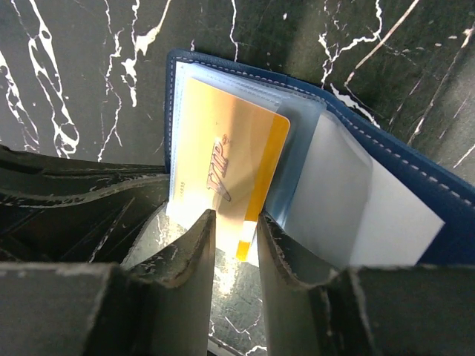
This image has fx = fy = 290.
Q1. To centre the card holder near (408, 163) in the photo, should the card holder near (408, 163) be slid right or left, as seen from the camera?
A1. left

Q2. Which side edge of the image, left or right, would the card holder near (408, 163) reach first if pushed sideways along the shortest route out?
A2. right

